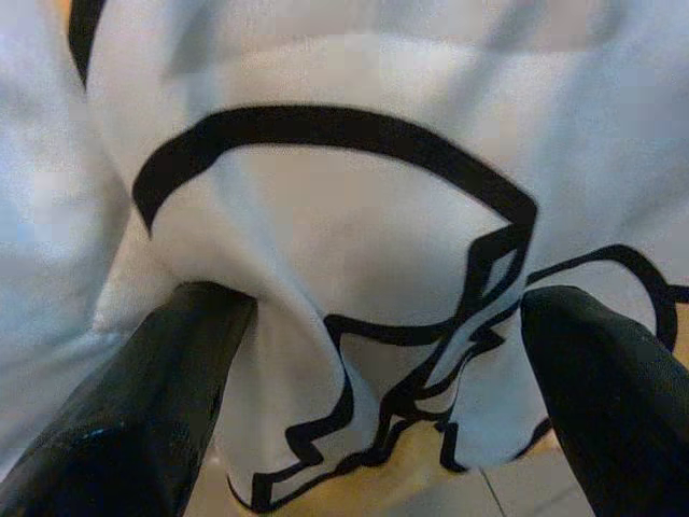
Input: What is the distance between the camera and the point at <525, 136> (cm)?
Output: That's 7.5 centimeters.
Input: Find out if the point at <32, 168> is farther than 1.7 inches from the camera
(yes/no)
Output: Yes
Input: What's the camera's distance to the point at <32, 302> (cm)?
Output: About 8.5 centimeters.
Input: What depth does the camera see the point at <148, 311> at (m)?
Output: Approximately 0.090 meters.
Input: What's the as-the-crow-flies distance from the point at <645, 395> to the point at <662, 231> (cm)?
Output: My estimate is 6.0 centimeters.
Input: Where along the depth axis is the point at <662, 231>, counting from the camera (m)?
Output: The camera is 0.105 meters from the point at <662, 231>.
